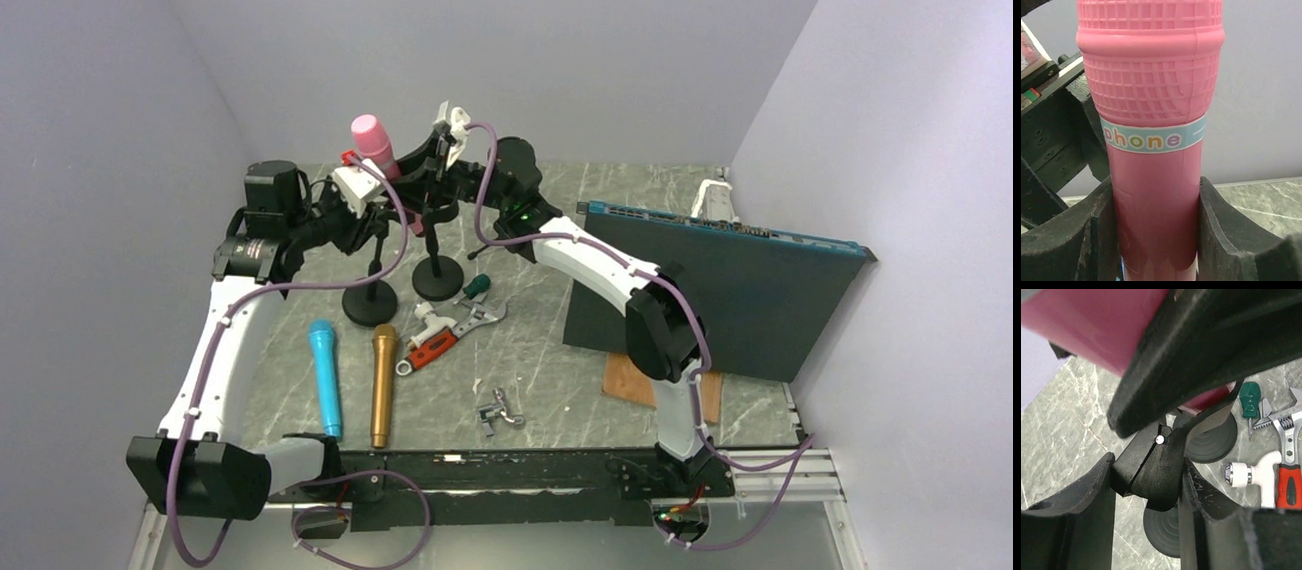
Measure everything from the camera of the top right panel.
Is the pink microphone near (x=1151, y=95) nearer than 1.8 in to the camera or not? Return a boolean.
false

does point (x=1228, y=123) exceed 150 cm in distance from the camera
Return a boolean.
false

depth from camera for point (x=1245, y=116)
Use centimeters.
Estimated at 62.4 cm.

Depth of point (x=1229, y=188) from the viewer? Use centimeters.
Somewhere near 66.0 cm.

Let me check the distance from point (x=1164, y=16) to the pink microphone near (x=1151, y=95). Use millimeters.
About 21 mm, straight-line.

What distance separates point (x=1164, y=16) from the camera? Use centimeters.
About 8.0 cm from the camera.

